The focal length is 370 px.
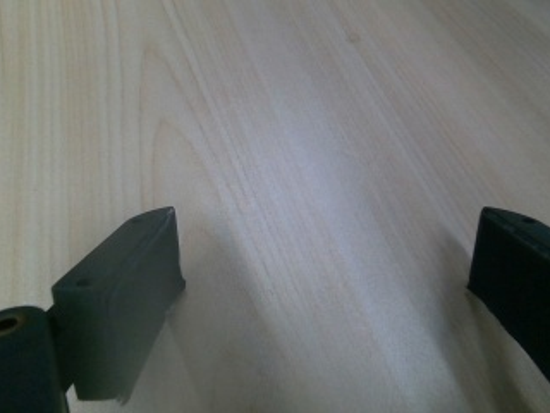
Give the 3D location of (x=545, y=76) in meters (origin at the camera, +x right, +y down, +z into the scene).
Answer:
(0.102, -0.049, 0.135)

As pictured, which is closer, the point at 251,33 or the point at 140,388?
the point at 140,388

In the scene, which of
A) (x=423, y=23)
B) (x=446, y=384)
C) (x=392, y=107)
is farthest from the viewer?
(x=423, y=23)

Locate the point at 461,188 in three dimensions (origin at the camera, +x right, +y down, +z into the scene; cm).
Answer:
(5.8, -0.6, 11.4)

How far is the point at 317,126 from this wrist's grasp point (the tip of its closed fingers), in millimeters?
38

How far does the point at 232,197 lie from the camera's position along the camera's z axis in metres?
0.117

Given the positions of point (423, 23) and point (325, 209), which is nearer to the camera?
point (325, 209)

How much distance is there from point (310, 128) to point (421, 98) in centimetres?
4.3

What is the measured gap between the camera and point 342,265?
10.4 cm

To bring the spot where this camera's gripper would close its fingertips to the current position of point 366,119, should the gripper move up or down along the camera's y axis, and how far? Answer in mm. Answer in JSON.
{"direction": "up", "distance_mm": 37}

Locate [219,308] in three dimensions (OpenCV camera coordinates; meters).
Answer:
(-0.015, 0.027, 0.100)

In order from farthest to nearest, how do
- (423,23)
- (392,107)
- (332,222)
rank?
1. (423,23)
2. (392,107)
3. (332,222)

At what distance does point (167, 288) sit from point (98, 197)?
5.3 cm

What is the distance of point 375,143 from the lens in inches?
4.87

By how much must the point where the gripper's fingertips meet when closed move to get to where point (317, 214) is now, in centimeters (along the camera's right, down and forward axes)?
(-0.1, -0.4, 0.0)

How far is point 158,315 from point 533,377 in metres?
0.089

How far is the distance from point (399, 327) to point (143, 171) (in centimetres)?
9.0

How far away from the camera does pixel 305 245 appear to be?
10.8 cm

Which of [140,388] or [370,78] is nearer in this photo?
[140,388]

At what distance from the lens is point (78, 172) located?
12.4 centimetres

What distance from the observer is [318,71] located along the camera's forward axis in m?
0.141

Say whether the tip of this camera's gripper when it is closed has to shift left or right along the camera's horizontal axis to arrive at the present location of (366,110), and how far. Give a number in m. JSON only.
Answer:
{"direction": "right", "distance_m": 0.019}

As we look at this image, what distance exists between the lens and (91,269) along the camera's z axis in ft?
0.209

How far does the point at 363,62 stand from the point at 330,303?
94 mm

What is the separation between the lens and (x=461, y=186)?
11.4cm

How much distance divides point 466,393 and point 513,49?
0.427 ft

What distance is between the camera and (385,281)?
101 mm
